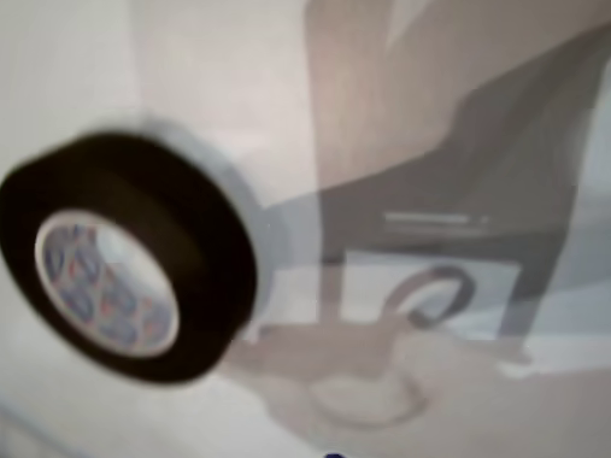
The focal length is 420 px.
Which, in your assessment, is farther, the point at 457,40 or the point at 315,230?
the point at 315,230

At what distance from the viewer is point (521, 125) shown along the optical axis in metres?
0.094

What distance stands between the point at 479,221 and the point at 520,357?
4.6 cm

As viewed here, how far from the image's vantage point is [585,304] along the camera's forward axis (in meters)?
0.108

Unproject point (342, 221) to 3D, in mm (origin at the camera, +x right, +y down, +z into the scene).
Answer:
(11, -2, 122)

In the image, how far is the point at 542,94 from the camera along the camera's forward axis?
90 millimetres

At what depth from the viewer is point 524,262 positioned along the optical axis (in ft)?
0.355

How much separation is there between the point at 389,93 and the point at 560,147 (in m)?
0.040

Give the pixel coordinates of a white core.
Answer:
(124, 256)

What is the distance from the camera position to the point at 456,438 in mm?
148

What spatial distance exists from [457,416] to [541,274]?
2.51 inches

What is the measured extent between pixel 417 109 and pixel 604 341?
0.080 metres

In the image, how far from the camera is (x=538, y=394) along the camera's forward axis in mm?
126

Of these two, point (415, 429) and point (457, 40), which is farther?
point (415, 429)

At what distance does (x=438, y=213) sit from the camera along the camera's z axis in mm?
110

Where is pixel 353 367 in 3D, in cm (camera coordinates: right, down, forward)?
(1.7, 5.0, 14.8)

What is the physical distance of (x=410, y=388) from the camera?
14.4cm
